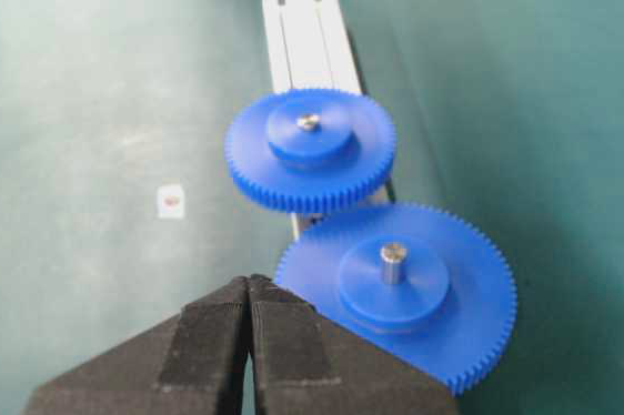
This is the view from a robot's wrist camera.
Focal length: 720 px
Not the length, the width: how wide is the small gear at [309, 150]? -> Looks like 9.5cm.
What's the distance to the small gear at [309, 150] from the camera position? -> Maybe 39.0cm.
